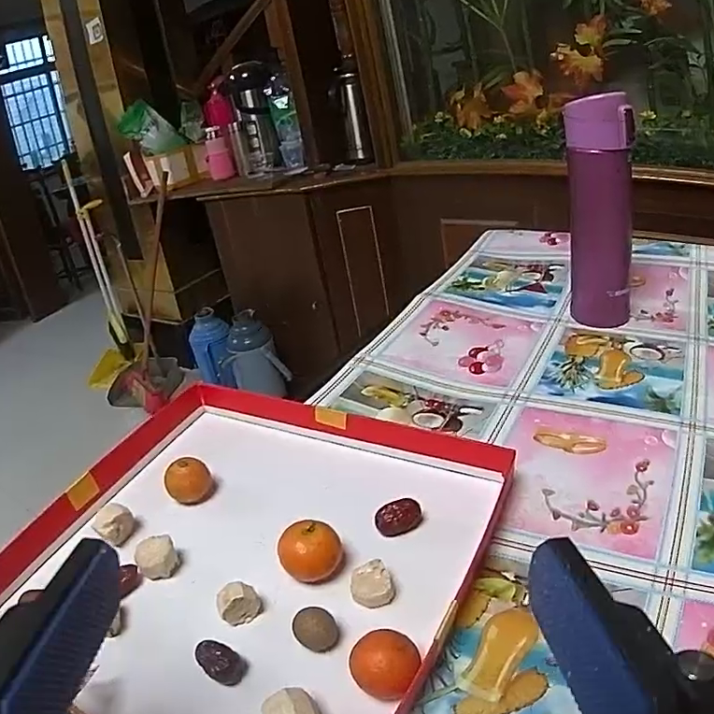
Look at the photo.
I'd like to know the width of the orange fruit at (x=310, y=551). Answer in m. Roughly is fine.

roughly 0.04 m

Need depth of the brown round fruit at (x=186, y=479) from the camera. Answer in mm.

roughly 374 mm

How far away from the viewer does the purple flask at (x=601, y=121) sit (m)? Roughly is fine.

roughly 0.41 m

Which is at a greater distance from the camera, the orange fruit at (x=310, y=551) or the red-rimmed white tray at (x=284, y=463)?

the red-rimmed white tray

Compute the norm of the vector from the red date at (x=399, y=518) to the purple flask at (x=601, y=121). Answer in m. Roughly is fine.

roughly 0.37 m

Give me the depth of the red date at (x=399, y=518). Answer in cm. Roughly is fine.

roughly 33 cm

